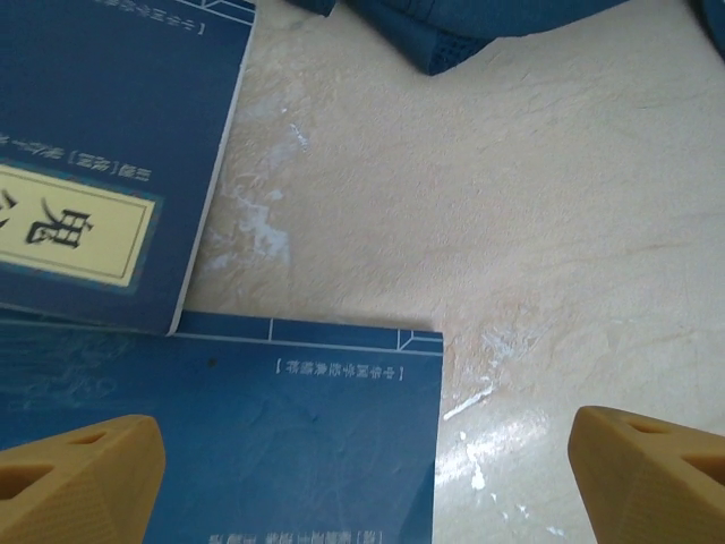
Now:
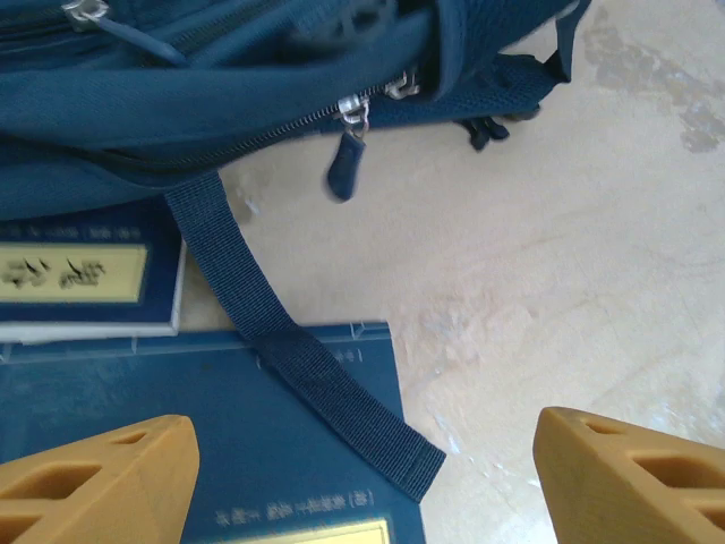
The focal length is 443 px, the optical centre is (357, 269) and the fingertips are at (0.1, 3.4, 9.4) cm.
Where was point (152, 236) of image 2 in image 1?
[166, 185]
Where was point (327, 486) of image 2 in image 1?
[335, 521]
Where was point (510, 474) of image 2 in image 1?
[530, 517]
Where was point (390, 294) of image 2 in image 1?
[452, 289]
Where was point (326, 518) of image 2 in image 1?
out of view
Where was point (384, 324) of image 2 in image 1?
[438, 335]
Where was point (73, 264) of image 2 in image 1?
[49, 208]
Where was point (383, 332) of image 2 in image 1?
[435, 346]
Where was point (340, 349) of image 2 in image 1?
[379, 362]
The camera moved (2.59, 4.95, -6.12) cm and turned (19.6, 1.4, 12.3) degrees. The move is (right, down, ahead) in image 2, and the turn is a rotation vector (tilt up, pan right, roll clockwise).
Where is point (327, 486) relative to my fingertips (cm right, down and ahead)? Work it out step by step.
Match in image 1: (335, 521)
Lens distortion: small
With the camera's turn undone = (335, 521) rotated by (-19.6, -1.4, -12.3) degrees = (407, 781)
Disparity in y = 781 - 486 = 295 px
Pixels from centre = 781 - 269 = 512 px
Depth = (focal length · move down - pixels from centre · move ahead) / disparity = (443 · 4.95 - 512 · (-6.12)) / 295 = (2192.85 - (-3133.44)) / 295 = 5326.29 / 295 = 18.1 cm
Right of the camera = (x - centre x) · depth / focal length = (327 - 357) · 18.1 / 443 = -1.2 cm
Down from the camera = (y - centre y) · depth / focal length = (486 - 269) · 18.1 / 443 = 8.9 cm
From the fingertips = (right, down, depth) - fingertips = (-1.2, 8.9, 18.1) - (0.1, 3.4, 9.4) = (-1.3, 5.5, 8.7) cm
Between the fingers? no
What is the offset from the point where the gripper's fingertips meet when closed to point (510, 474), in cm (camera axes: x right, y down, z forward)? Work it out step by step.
Match in image 1: (530, 517)
Lens distortion: small
With the camera's turn undone = (530, 517) rotated by (-19.6, -1.4, -12.3) degrees = (648, 706)
Disparity in y = 706 - 474 = 232 px
Pixels from centre = 706 - 269 = 437 px
Depth = (focal length · move down - pixels from centre · move ahead) / disparity = (443 · 4.95 - 437 · (-6.12)) / 232 = (2192.85 - (-2674.44)) / 232 = 4867.29 / 232 = 21.0 cm
Right of the camera ≈ 7.3 cm
Down from the camera ≈ 9.8 cm
From the fingertips = (right, down, depth) - fingertips = (7.3, 9.8, 21.0) - (0.1, 3.4, 9.4) = (7.2, 6.4, 11.6) cm
Between the fingers? no
